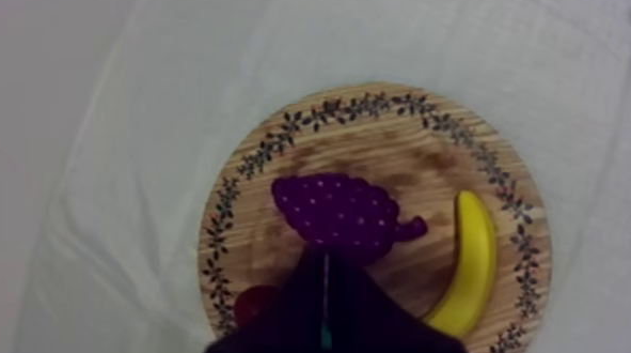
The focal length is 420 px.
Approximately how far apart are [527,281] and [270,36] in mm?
341

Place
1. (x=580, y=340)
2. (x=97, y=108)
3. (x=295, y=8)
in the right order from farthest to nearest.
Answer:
(x=97, y=108) → (x=295, y=8) → (x=580, y=340)

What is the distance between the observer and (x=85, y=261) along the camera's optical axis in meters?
0.446

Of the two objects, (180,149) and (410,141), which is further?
(180,149)

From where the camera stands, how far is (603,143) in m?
0.311

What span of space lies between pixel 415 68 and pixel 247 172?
186mm

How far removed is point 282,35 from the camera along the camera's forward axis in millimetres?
405

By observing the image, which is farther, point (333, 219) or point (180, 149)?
point (180, 149)

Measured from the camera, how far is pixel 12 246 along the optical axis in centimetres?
44.5

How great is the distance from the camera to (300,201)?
1.112 feet

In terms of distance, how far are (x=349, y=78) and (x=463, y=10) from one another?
0.133 meters

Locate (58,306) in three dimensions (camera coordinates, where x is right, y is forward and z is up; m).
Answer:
(-0.344, 0.455, -0.175)

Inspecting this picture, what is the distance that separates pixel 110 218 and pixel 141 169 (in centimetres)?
7.3

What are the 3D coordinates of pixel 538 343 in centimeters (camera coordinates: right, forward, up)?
(20.0, 30.9, -15.0)

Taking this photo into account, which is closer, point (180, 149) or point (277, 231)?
point (277, 231)

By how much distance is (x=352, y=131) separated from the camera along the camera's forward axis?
1.207 ft

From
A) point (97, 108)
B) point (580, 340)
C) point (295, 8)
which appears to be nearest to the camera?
point (580, 340)

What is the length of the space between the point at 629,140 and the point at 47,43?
0.681 metres

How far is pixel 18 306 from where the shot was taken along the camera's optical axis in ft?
1.551

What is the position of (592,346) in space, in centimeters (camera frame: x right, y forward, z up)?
(25.4, 29.3, -15.7)

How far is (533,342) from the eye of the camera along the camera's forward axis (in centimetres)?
31.1

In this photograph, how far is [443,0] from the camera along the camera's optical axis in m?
0.365

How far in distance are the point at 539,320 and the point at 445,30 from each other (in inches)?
10.97
